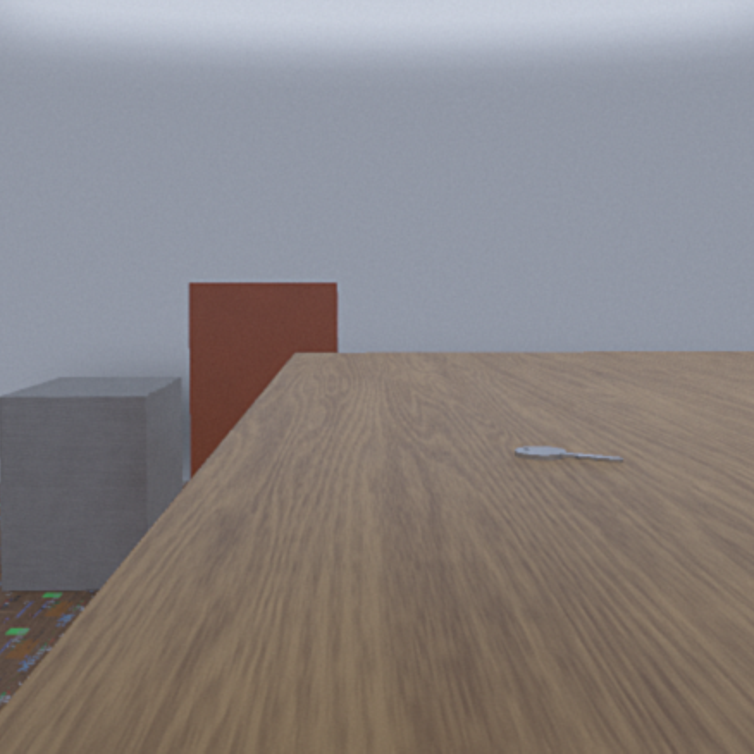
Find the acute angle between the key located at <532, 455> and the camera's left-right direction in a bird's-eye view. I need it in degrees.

14

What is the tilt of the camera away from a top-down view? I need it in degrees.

85

